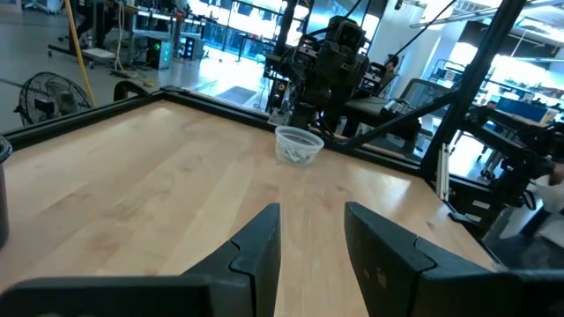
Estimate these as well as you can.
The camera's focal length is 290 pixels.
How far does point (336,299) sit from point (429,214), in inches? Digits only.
14.2

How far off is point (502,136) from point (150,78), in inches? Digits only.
153.8

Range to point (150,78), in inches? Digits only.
146.8

